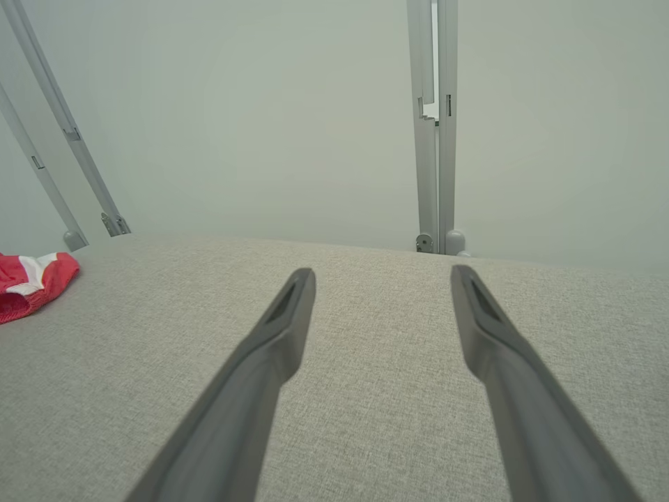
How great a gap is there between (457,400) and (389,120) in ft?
1.75

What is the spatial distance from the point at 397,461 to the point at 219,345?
0.18 metres

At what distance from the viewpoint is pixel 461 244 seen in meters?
0.69

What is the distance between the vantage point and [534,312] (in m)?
0.28

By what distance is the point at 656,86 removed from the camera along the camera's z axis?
43.5 centimetres

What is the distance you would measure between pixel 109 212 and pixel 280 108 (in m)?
0.76

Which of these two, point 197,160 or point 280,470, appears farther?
point 197,160

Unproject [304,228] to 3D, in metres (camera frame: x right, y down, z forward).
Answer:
(-0.069, -0.055, 0.852)

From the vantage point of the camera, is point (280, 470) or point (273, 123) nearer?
point (280, 470)

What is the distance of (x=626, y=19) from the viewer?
16.38 inches

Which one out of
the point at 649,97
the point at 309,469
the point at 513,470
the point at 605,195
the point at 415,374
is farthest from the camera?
the point at 605,195

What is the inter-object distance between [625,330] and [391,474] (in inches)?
8.54

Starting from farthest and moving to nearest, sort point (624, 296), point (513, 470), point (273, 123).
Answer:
point (273, 123) > point (624, 296) > point (513, 470)

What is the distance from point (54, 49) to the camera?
3.000 feet

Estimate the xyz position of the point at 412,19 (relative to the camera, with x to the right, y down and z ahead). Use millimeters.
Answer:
(126, -372, 533)

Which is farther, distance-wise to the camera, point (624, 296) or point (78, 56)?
point (78, 56)

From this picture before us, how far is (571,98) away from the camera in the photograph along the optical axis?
0.49 m

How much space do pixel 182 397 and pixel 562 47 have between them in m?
0.64

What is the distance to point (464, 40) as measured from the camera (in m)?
0.52

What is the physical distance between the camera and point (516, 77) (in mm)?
513

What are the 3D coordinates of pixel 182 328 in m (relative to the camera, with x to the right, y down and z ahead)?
(-0.145, 0.074, 0.345)

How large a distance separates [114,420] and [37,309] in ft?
0.86

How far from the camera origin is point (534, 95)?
51.3 centimetres
